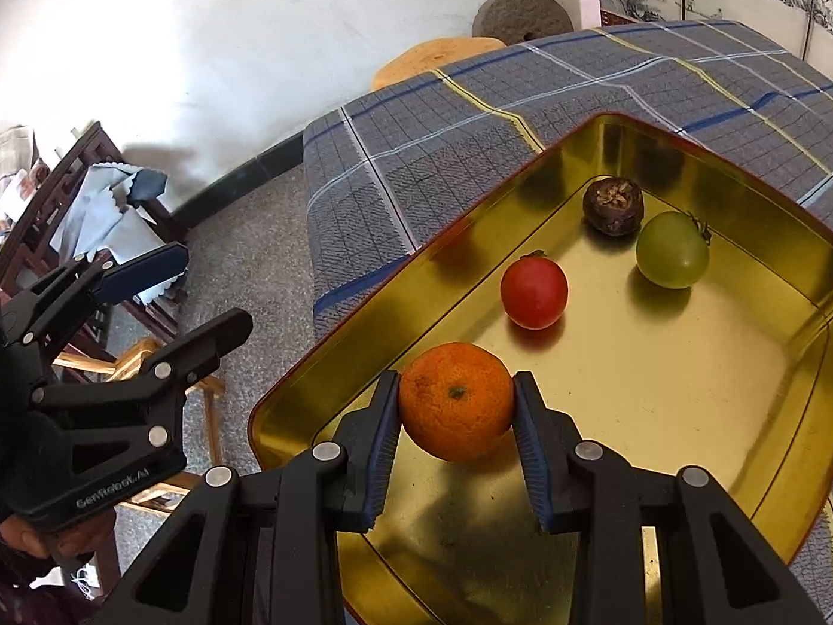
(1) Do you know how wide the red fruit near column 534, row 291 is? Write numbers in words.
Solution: Three centimetres
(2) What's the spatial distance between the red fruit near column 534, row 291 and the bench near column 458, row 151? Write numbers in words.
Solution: Fourteen centimetres
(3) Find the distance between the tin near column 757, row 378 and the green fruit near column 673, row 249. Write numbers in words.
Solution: Eight centimetres
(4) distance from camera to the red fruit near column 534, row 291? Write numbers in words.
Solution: Fifteen centimetres
